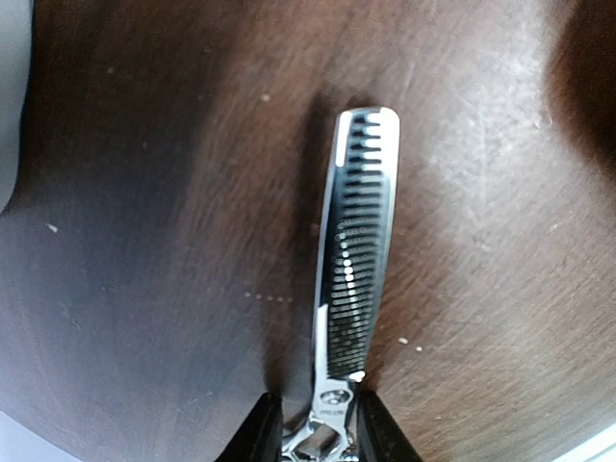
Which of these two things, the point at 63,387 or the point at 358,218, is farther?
the point at 63,387

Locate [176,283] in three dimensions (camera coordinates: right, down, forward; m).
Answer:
(-0.032, 0.010, 0.070)

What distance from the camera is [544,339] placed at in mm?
75

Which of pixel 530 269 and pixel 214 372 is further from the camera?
pixel 214 372

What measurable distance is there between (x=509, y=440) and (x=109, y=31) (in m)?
0.200

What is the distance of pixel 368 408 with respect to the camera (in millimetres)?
82

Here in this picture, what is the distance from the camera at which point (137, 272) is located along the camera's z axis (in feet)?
0.228

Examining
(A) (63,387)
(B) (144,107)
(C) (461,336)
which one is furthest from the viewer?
(A) (63,387)

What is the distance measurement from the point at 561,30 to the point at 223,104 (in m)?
0.059

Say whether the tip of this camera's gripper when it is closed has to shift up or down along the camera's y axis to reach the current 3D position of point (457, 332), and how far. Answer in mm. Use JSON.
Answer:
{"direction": "up", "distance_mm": 30}

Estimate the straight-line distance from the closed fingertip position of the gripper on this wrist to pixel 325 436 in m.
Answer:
0.026

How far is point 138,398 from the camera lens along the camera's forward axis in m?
0.109

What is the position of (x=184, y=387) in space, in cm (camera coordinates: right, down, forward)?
(-4.5, 5.0, 9.7)

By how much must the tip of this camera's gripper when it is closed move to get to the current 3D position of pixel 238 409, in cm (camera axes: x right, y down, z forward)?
(-2.9, 0.7, 0.9)

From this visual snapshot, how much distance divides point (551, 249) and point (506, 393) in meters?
0.061

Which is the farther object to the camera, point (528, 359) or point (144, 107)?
point (528, 359)

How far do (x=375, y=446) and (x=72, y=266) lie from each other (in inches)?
3.61

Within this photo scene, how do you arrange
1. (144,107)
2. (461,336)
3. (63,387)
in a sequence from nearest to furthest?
(144,107)
(461,336)
(63,387)

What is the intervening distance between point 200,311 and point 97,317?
3.9cm

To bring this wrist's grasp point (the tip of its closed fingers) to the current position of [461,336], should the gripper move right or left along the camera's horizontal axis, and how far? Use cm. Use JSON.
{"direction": "right", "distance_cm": 3.6}

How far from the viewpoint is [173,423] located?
11.7 centimetres

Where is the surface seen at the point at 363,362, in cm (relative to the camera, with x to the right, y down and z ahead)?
(1.2, 3.0, 7.6)

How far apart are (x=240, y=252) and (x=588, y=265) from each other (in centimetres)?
8.3

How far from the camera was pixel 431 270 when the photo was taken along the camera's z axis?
6.4cm

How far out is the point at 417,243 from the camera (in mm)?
60

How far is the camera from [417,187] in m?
0.054

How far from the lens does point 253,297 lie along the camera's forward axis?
0.071 meters
